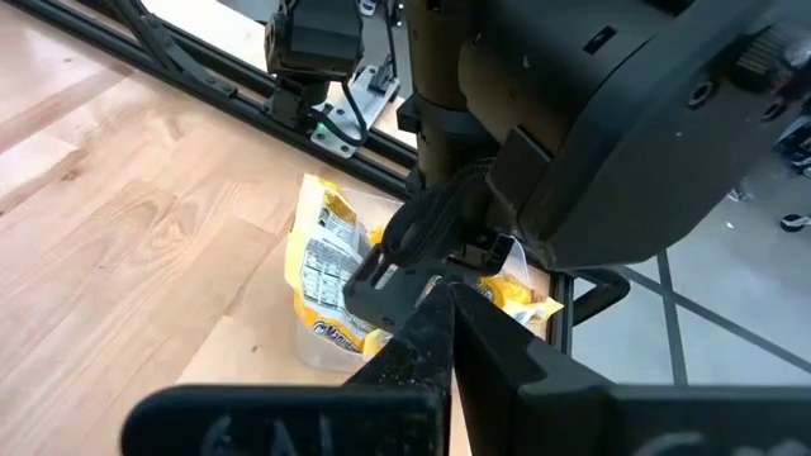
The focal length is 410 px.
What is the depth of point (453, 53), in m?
0.14
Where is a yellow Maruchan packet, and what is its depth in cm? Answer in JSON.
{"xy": [327, 241], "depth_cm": 29.9}
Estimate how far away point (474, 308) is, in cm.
8.8
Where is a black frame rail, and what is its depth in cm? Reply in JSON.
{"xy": [167, 52], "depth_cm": 43.0}
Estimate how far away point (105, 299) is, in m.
0.31
